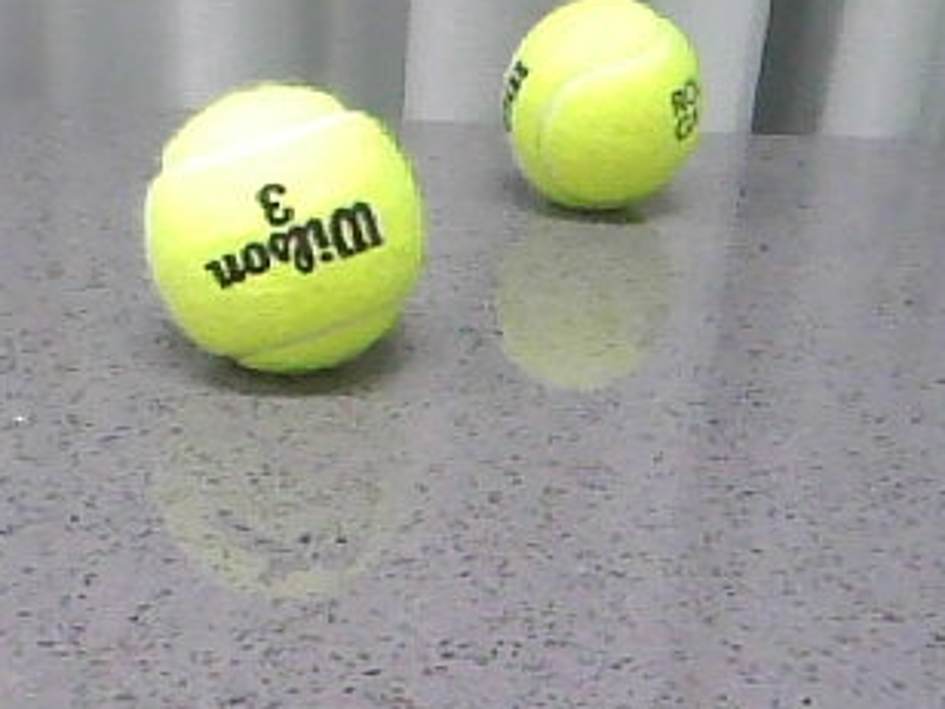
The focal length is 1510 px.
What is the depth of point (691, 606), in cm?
28.6
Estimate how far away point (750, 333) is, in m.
0.420
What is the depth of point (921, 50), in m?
0.628
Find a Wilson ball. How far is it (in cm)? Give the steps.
Location: (286, 228)
Opposite edges: (285, 84), (285, 372)
Apparent span = 372 - 84 = 288 px
Physical span ~ 6.5 cm
Distance = focal length * physical span / apparent span = 1510 * 6.5 / 288 = 34.1 cm
